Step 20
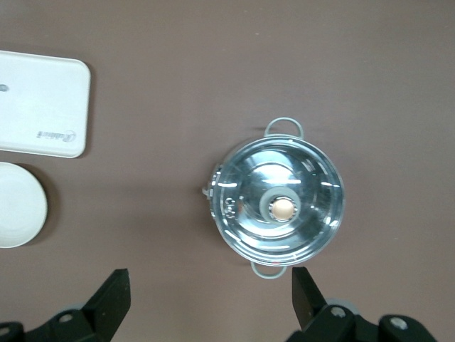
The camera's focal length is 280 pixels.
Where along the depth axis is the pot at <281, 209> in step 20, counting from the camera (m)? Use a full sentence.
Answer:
The pot at <281, 209> in step 20 sits 0.452 m from the camera.
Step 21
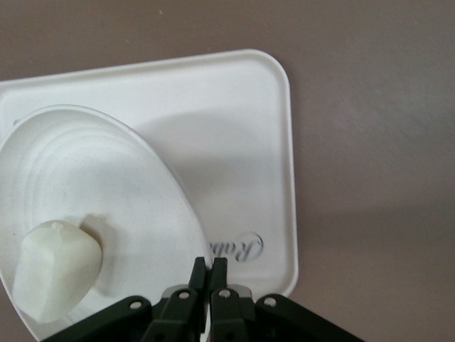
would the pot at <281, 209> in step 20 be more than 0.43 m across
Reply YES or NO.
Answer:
NO
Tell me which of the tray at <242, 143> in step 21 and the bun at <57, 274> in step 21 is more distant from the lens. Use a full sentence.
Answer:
Of the tray at <242, 143> in step 21 and the bun at <57, 274> in step 21, the camera is farther from the tray.
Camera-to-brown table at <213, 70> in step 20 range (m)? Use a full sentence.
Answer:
From the lens, the brown table at <213, 70> in step 20 is about 0.614 m away.
